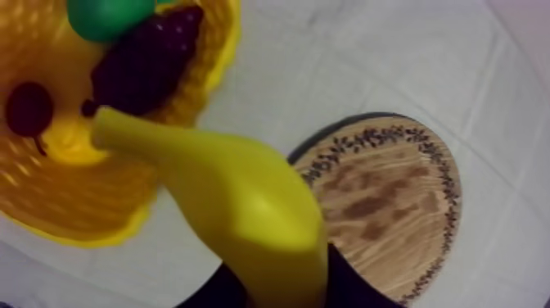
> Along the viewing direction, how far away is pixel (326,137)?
about 32.8 cm
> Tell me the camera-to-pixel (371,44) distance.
about 32.9 cm
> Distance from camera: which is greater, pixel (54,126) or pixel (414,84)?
pixel (414,84)
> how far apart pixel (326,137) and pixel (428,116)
about 15.2 cm
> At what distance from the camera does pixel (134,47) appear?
about 21.5 cm
